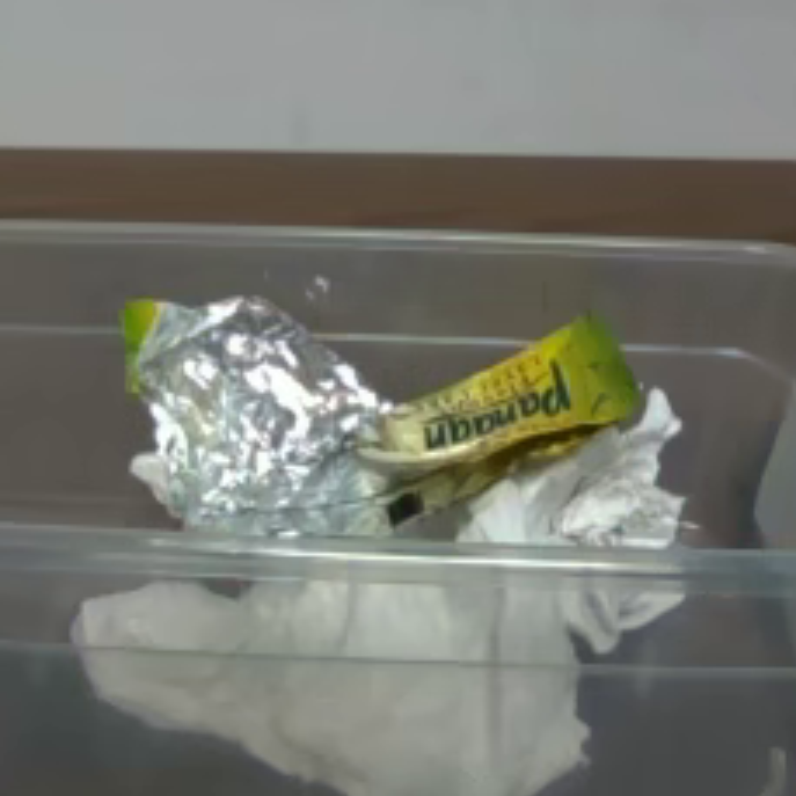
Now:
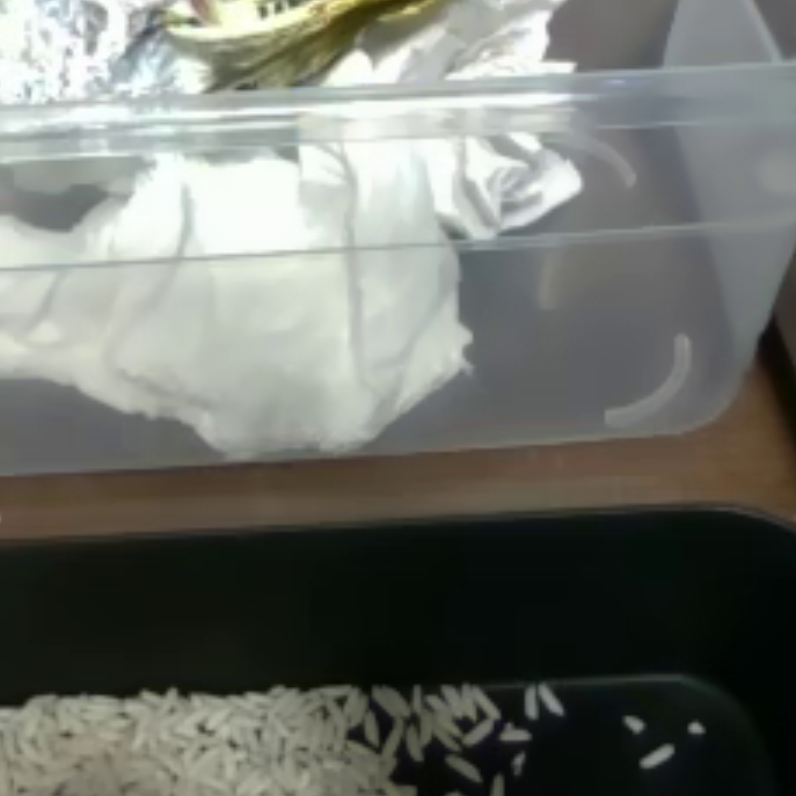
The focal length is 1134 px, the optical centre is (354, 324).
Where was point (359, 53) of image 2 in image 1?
[509, 481]
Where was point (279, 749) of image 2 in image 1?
out of view
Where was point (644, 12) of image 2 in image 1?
[742, 442]
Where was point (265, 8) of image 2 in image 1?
[430, 430]
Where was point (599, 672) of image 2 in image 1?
out of view
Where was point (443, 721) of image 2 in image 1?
out of view
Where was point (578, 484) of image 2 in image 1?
out of view
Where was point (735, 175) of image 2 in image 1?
out of view
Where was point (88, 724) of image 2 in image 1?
out of view
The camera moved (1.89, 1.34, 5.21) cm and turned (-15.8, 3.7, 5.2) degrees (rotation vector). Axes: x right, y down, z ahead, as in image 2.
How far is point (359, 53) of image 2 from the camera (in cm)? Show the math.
Match in image 1: (509, 481)
Lens distortion: small
Without the rotation = (509, 481) rotated by (15.8, -3.7, -5.2) degrees = (434, 155)
Parallax in y = 155 - 53 = 102 px
Pixels from centre = 155 - 324 = -169 px
Depth = (focal length · move down - pixels from centre · move ahead) / parallax = (1134 · 1.34 - (-169) · 5.21) / 102 = (1519.56 - (-880.49)) / 102 = 2400.05 / 102 = 23.5 cm
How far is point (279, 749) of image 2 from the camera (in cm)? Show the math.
Match in image 1: out of view, so can't triangulate
Estimated depth ≈ 19.5 cm
